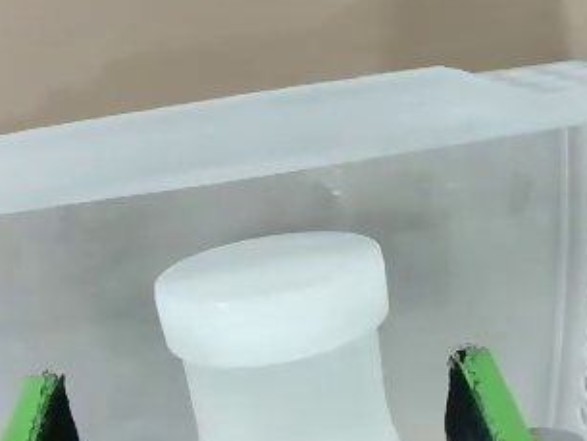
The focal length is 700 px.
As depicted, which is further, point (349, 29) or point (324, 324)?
point (349, 29)

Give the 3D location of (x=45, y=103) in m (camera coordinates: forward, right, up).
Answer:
(0.163, -0.061, 0.029)

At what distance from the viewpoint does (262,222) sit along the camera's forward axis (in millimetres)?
179

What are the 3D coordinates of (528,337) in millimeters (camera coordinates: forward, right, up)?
(200, 71, -36)

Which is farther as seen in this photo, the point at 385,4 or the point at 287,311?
the point at 385,4

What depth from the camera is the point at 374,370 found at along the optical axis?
15.2cm

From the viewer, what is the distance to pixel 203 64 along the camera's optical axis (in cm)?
16.3

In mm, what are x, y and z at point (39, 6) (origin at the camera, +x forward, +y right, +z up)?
(154, -61, 51)

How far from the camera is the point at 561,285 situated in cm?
19.5

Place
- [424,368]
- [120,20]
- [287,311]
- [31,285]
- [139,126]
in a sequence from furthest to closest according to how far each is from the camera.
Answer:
[424,368], [31,285], [120,20], [287,311], [139,126]

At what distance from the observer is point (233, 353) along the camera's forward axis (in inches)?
5.36

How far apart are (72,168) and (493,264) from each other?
5.16 inches

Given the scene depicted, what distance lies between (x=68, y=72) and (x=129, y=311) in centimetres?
6.6

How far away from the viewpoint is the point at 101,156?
9.4cm

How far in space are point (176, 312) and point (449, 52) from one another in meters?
0.091

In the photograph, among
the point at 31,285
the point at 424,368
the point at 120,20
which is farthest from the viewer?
the point at 424,368

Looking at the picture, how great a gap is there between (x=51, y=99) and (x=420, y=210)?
99mm

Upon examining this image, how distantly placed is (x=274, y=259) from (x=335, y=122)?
0.055m

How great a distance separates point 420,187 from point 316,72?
0.041m

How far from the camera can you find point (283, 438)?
141 mm

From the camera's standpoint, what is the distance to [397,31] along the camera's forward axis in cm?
16.4

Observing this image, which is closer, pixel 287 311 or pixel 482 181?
pixel 287 311

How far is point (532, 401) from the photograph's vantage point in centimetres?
21.0
